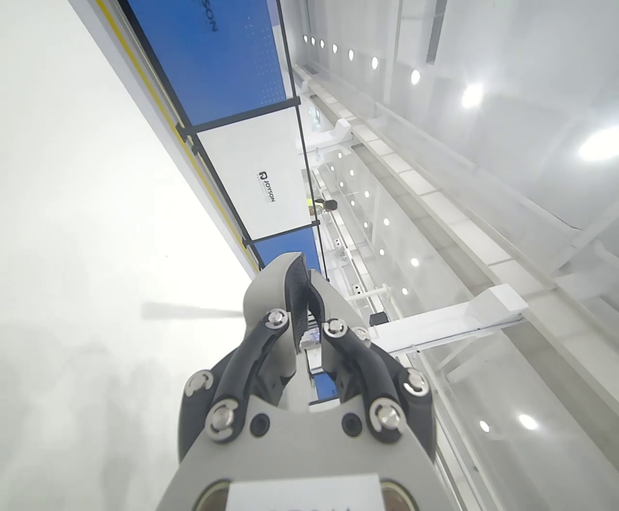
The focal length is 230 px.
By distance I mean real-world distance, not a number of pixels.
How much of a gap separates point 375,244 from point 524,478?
5585 millimetres

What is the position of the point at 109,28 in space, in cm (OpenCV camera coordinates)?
(-114.2, -139.8, 119.0)

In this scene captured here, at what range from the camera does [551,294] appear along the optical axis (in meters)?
2.82

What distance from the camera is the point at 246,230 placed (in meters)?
2.77

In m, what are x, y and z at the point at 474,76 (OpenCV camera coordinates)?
(2.674, -3.050, 3.345)

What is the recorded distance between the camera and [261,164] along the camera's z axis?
2.17 metres

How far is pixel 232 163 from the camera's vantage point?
208.4 centimetres

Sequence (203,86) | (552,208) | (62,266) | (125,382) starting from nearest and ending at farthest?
(62,266), (125,382), (203,86), (552,208)

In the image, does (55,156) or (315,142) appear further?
(315,142)

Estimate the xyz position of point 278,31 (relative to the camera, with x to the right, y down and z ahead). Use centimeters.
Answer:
(-19.6, -171.2, 153.6)

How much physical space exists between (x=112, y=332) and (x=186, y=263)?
18.2 cm

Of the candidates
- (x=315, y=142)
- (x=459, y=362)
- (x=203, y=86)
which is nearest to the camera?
(x=203, y=86)

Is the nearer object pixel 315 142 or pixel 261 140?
pixel 261 140

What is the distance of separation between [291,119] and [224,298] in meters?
1.98

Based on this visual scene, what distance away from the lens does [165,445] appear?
235 mm

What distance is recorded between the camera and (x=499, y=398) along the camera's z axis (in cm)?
355.4

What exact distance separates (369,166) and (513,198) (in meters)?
4.15

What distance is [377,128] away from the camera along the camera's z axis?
6.39 metres

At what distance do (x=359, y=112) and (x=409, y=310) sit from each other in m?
6.37

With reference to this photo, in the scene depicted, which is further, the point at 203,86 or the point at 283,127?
the point at 283,127

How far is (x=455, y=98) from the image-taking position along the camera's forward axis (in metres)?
3.78

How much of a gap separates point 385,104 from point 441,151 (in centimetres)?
245.2

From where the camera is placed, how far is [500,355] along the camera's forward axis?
348.0cm
